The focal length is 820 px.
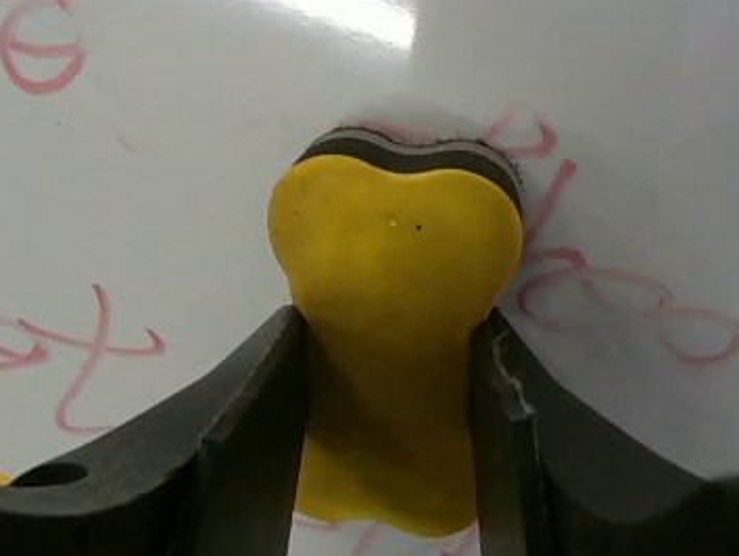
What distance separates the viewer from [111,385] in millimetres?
190

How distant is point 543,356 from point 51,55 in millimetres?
112

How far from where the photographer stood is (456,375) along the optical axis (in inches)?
5.35

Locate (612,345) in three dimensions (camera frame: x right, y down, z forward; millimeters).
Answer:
(48, 13, 158)

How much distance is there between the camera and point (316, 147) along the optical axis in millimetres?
133

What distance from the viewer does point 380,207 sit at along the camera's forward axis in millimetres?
125

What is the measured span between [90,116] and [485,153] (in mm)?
79

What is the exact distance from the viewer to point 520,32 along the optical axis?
0.451 ft

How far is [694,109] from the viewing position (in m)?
0.14

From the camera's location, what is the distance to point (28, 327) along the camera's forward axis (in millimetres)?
188

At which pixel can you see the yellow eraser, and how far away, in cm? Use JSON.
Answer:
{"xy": [391, 258], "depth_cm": 12.8}

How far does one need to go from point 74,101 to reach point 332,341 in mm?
73

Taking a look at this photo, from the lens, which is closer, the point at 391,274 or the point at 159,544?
the point at 159,544

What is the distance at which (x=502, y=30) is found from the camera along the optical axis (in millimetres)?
138

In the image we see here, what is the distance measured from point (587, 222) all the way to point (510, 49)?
0.04 metres

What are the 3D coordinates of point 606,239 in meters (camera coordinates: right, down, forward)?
(0.044, -0.007, 0.149)

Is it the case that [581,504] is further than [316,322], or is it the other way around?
[316,322]

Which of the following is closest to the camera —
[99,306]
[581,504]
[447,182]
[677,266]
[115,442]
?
[581,504]
